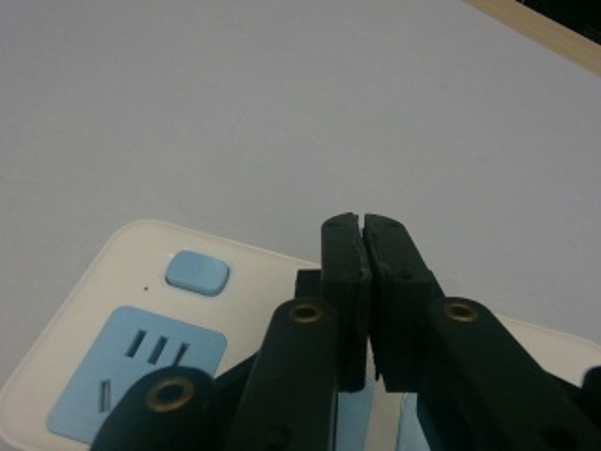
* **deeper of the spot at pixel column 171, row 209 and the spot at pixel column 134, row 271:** spot at pixel column 171, row 209
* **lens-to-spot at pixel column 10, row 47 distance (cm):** 23.9
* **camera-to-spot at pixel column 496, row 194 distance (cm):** 19.6
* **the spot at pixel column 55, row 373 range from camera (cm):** 10.7
